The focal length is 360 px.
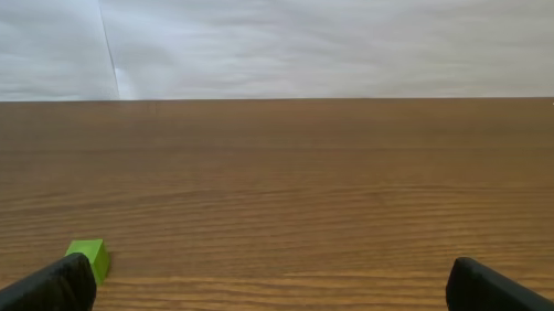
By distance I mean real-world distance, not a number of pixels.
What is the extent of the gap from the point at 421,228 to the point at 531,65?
0.46m

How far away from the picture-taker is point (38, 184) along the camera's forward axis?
0.41 metres

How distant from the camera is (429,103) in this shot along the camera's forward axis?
0.63 m

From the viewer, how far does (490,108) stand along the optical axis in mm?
614

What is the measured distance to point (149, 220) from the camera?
0.36m

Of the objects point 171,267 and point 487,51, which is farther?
point 487,51

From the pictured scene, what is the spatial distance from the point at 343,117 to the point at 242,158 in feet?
0.64

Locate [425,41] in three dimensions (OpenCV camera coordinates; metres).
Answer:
(0.240, -0.185, 0.594)

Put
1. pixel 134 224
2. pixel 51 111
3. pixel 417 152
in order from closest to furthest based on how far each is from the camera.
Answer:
pixel 134 224, pixel 417 152, pixel 51 111

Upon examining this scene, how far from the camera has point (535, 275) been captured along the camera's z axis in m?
0.32

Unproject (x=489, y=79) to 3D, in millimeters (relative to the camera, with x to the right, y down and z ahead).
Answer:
(369, -131, 637)

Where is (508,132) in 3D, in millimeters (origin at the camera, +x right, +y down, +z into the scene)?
(343, -33, 542)

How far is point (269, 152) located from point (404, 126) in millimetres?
219

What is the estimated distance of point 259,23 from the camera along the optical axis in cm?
56.5

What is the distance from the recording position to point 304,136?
1.710 feet

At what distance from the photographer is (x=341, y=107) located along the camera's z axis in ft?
2.00

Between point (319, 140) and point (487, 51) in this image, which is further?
point (487, 51)

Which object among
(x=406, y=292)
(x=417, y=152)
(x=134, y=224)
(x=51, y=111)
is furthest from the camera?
(x=51, y=111)

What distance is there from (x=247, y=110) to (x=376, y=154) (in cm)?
22.2

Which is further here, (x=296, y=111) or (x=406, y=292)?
(x=296, y=111)

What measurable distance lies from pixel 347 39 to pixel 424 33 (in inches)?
4.89

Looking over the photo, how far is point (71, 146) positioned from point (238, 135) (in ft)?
0.75

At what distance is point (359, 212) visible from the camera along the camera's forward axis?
0.38 meters
